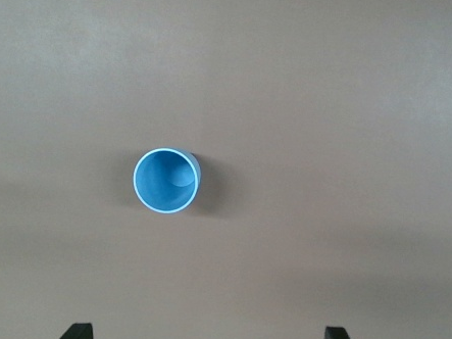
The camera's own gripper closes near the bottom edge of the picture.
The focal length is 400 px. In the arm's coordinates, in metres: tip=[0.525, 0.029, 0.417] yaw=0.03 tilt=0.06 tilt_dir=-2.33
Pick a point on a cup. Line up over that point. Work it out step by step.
Cup: pixel (166, 174)
Going straight down, the gripper lands at: (239, 186)
Error right in the picture ≈ -0.104 m
Error up in the picture ≈ 0.020 m
Picture right, in the arm's axes = (cos(yaw), sin(yaw)) = (cos(0.03), sin(0.03)) = (1.000, 0.030)
Picture up, in the arm's axes = (-sin(yaw), cos(yaw)) = (-0.030, 1.000)
Move = error right × picture right + error up × picture up = -0.104 × (1.000, 0.030) + 0.020 × (-0.030, 1.000) = (-0.105, 0.017) m
Goal = tip + move = (0.525, 0.029) + (-0.105, 0.017) = (0.420, 0.046) m
Length of the move = √((-0.105)² + 0.017²) = 0.106 m
Already lined up (within 0.02 m)? 0.106 ≥ 0.02, so no
